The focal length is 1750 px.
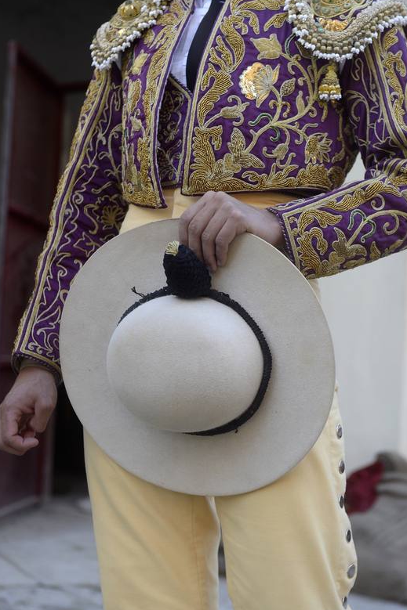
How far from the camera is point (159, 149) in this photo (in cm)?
272

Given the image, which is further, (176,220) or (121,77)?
(121,77)

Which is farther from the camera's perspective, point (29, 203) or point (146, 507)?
point (29, 203)

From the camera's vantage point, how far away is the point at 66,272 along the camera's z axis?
2.95 metres

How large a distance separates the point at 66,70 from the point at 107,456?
27.2 ft

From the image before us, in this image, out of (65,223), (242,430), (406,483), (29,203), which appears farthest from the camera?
(29,203)

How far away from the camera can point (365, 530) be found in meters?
6.29

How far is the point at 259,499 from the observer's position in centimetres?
235

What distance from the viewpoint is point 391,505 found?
6.45 metres

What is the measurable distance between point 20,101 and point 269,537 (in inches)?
252

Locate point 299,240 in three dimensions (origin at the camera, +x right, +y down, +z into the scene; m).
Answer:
(0.13, -0.09, 2.37)

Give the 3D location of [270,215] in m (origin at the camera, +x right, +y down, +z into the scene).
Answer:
(0.09, -0.12, 2.39)

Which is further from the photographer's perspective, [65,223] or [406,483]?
[406,483]

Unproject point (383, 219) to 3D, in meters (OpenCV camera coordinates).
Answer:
(0.24, -0.12, 2.37)

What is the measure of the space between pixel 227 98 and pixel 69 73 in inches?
326

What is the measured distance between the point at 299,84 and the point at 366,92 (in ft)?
0.33

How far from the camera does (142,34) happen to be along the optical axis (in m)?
2.89

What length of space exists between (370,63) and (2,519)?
250 inches

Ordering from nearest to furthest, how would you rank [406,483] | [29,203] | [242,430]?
[242,430] < [406,483] < [29,203]

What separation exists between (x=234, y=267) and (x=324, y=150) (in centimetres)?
31

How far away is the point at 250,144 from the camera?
8.25 ft

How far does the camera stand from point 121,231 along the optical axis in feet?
9.23

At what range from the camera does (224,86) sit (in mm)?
2563
